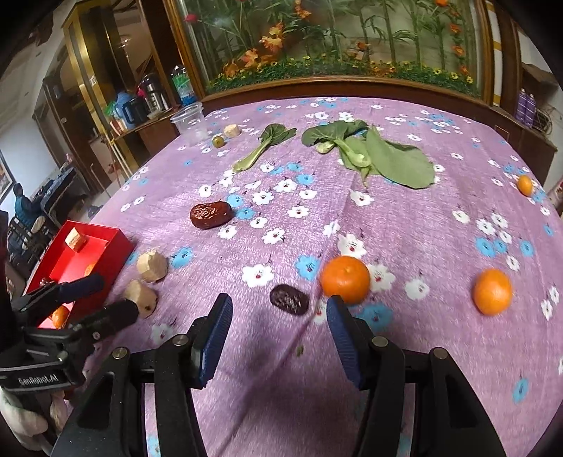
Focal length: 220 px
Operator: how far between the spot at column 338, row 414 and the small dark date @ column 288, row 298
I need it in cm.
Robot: 8
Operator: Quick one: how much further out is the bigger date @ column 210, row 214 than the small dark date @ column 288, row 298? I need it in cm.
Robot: 7
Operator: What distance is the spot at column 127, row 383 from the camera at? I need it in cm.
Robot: 5
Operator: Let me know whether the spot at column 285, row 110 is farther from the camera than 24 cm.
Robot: Yes.
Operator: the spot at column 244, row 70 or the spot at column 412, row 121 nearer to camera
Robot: spot at column 412, row 121
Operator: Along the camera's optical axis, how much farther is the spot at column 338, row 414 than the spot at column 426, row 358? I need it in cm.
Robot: 3
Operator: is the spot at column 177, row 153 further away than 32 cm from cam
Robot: Yes.
